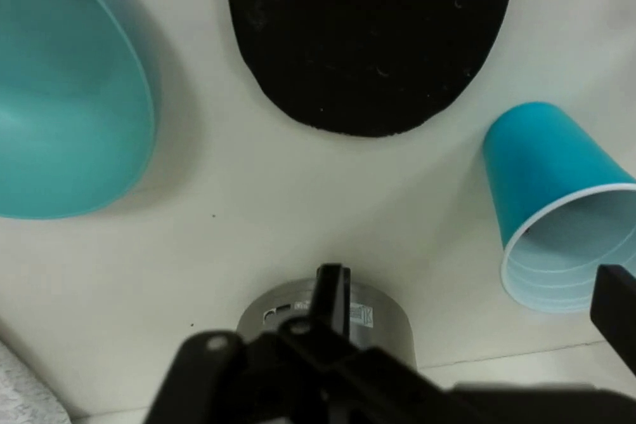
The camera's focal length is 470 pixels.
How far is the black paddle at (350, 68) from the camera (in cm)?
28.9
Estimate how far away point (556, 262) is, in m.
0.296
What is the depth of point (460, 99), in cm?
30.9
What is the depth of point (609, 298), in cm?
14.9
